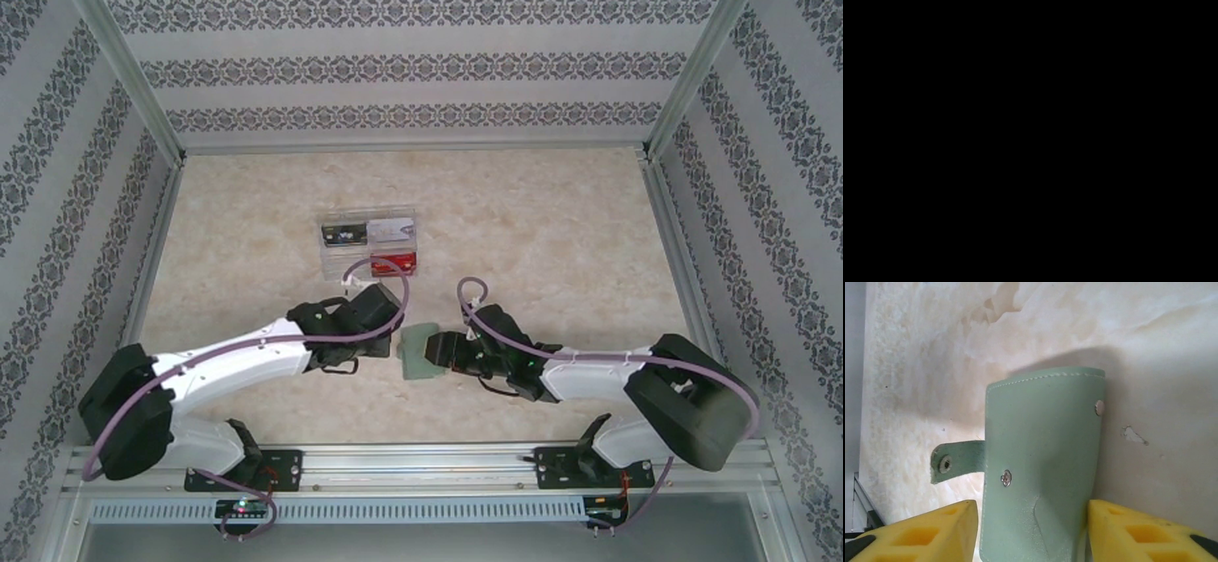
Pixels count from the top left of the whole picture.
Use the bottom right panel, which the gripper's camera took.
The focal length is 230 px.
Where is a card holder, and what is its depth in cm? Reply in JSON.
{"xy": [1043, 458], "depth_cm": 9.9}
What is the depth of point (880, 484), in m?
0.396
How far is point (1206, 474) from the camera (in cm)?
7.8
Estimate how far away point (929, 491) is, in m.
0.246
